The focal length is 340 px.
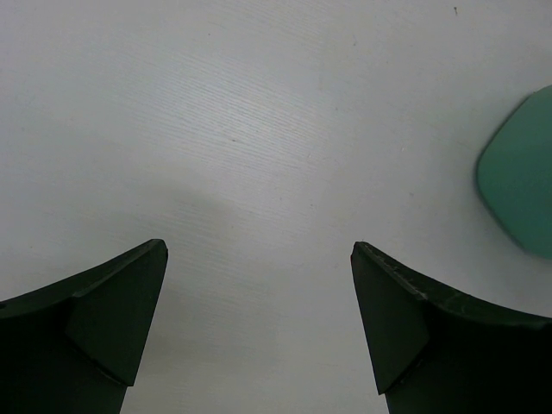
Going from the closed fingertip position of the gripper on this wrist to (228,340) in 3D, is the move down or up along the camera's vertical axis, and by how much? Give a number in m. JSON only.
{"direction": "down", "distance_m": 0.116}

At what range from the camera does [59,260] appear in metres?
0.303

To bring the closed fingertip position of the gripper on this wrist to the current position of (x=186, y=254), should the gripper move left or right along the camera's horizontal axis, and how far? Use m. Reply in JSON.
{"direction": "left", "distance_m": 0.075}

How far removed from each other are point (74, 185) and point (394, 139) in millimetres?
329

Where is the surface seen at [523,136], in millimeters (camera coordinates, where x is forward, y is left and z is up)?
(355, -270, 78)

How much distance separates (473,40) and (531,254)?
27.8cm

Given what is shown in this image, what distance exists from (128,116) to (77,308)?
26.6 cm

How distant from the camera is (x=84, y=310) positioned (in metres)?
0.087

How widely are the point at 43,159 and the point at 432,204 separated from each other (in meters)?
0.404

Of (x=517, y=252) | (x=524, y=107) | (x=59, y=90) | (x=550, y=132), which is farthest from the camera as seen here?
(x=517, y=252)

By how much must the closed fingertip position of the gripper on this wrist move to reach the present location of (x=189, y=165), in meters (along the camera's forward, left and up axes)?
(0.177, 0.072, 0.060)

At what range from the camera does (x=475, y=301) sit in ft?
0.271

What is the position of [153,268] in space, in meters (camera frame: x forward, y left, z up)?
(0.137, 0.047, -0.024)

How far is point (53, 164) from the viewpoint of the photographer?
0.977 feet

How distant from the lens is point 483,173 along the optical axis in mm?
391

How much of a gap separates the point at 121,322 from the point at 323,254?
10.96 inches

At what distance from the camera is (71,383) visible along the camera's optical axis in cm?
8.1

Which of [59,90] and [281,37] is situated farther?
[281,37]

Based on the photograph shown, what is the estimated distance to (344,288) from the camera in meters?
0.374

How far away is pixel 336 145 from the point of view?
1.187 ft

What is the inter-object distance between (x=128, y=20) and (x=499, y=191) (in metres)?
0.415

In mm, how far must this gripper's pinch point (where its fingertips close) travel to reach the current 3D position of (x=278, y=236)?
203

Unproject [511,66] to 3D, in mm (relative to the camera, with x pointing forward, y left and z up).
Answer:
(410, -296, 176)

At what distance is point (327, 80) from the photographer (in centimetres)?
35.5

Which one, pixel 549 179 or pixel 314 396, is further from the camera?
pixel 314 396

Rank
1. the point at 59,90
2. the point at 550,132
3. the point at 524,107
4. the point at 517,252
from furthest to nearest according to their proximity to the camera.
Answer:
the point at 517,252, the point at 524,107, the point at 550,132, the point at 59,90

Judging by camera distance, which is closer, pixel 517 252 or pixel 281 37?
pixel 281 37
